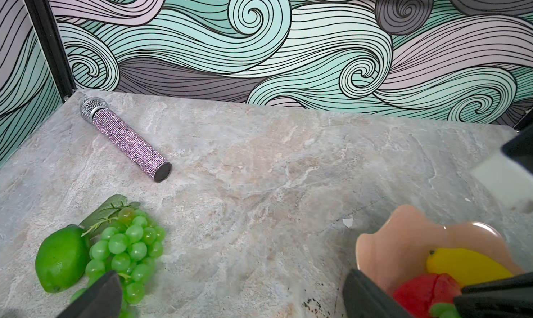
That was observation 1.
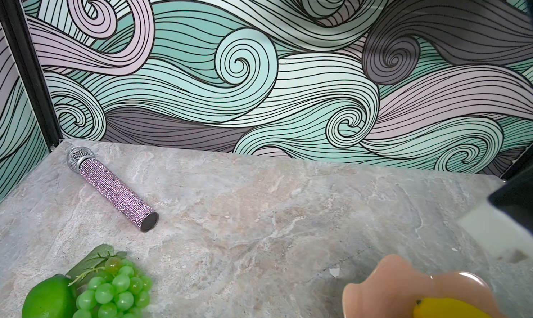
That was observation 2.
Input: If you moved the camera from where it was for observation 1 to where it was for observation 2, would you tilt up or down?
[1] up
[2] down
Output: 1
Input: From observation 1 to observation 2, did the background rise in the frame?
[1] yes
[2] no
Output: 2
